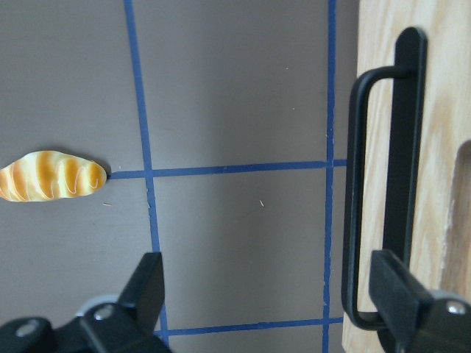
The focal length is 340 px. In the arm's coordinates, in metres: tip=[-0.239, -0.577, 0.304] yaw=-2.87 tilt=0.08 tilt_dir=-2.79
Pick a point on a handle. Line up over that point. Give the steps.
Handle: pixel (408, 71)
Going straight down, the gripper lands at: (237, 160)
Error right in the picture ~ 0.101 m
Error up in the picture ~ 0.090 m
Picture right, in the arm's axes = (cos(yaw), sin(yaw)) = (cos(-2.87), sin(-2.87)) = (-0.963, -0.268)
Picture up, in the arm's axes = (-sin(yaw), cos(yaw)) = (0.268, -0.963)
Move = error right * picture right + error up * picture up = 0.101 * (-0.963, -0.268) + 0.090 * (0.268, -0.963) = (-0.073, -0.114) m
New position = tip + move = (-0.239, -0.577) + (-0.073, -0.114) = (-0.312, -0.691) m
Length of the move = sqrt((-0.073)**2 + (-0.114)**2) = 0.135 m
Lined up before moving (within 0.02 m)? 0.135 >= 0.02, so no
